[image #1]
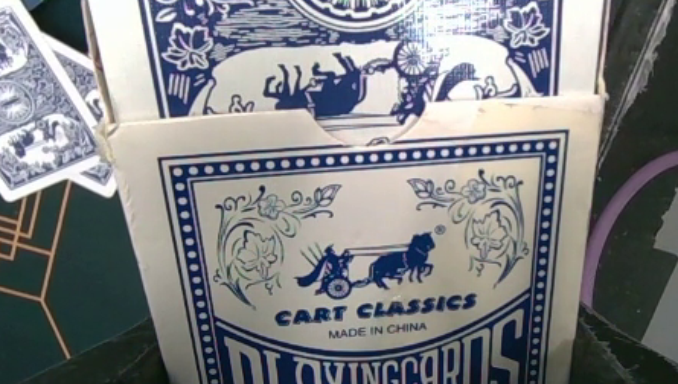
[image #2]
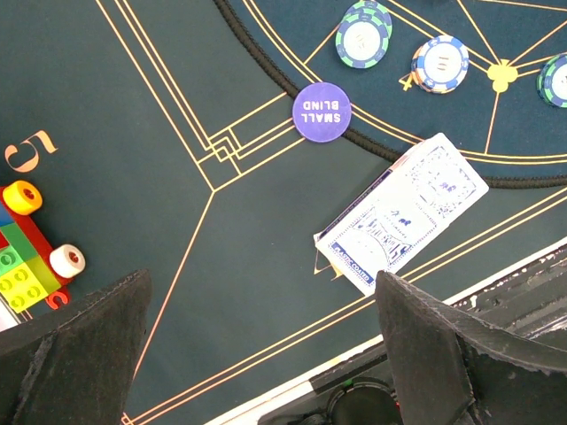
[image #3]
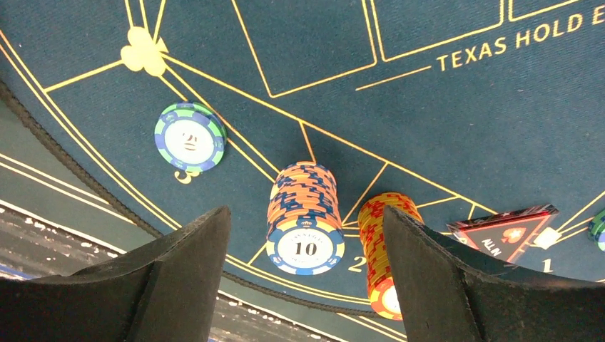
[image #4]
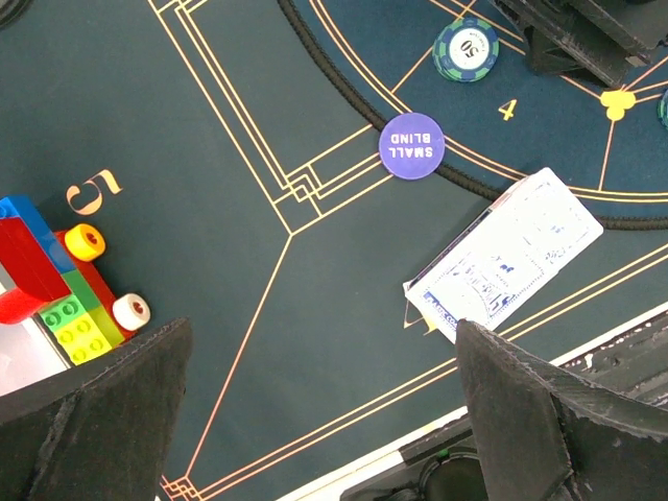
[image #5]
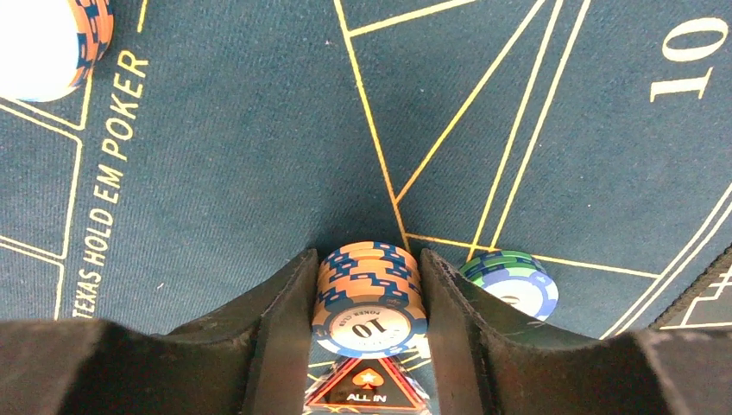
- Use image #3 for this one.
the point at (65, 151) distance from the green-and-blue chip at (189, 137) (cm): 8.3
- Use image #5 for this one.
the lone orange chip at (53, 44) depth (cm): 8.7
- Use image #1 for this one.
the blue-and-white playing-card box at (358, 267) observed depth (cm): 9.3
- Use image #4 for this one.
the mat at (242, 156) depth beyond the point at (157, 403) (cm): 22.4
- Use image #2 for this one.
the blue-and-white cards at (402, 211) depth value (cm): 30.7
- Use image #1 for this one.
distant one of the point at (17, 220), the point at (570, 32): point at (17, 220)
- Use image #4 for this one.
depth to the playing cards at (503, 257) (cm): 31.7
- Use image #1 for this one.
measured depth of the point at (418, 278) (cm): 9.4
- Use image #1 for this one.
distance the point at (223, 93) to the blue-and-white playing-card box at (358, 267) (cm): 3.0
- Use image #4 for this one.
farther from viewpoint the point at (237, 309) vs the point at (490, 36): point at (237, 309)
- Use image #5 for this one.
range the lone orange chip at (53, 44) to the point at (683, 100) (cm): 17.1
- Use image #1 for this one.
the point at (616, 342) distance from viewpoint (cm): 9.5
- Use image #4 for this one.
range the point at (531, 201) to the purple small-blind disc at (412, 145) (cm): 9.2
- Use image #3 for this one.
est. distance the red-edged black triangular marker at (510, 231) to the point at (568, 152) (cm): 6.2
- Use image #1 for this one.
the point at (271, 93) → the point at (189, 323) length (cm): 3.6
